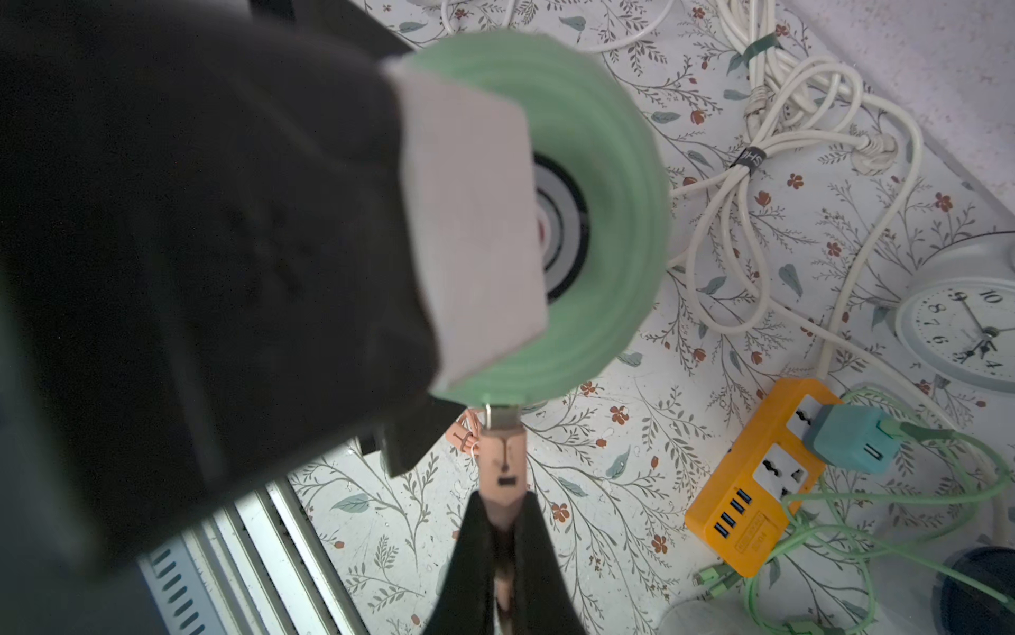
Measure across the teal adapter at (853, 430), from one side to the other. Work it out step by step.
Physical size ≈ 4.6 cm
Opposite edges: (847, 470), (857, 405)
Size in pixels = sqrt((857 - 847)^2 + (470 - 405)^2) = 66 px
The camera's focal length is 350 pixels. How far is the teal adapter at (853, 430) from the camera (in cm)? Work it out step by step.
Distance from the camera = focal length * physical size / size in pixels = 350 * 4.6 / 66 = 24.4 cm
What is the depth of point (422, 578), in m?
0.308
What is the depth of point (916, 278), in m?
0.314
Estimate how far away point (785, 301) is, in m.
0.346
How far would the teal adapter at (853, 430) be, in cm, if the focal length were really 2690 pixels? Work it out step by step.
Distance from the camera = focal length * physical size / size in pixels = 2690 * 4.6 / 66 = 187.5 cm
